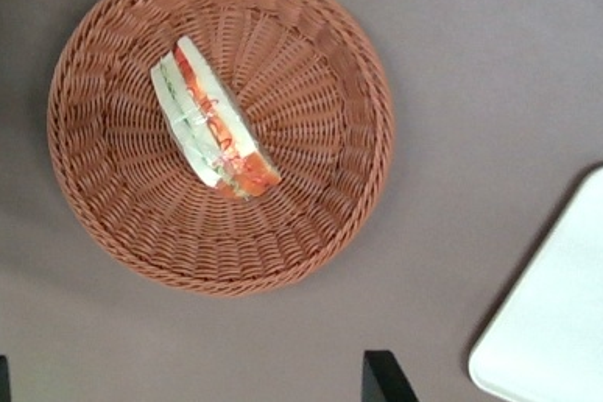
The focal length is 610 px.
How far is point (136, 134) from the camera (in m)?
0.558
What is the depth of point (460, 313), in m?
0.606
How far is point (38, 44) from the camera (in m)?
0.554
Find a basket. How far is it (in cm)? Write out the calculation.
Location: (299, 232)
Endpoints: (47, 126), (393, 126)
Apparent size = 393 - 47 = 346 px
Real size ~ 29.3 cm
Distance from the camera = focal length * real size / apparent size = 610 * 29.3 / 346 = 51.7 cm
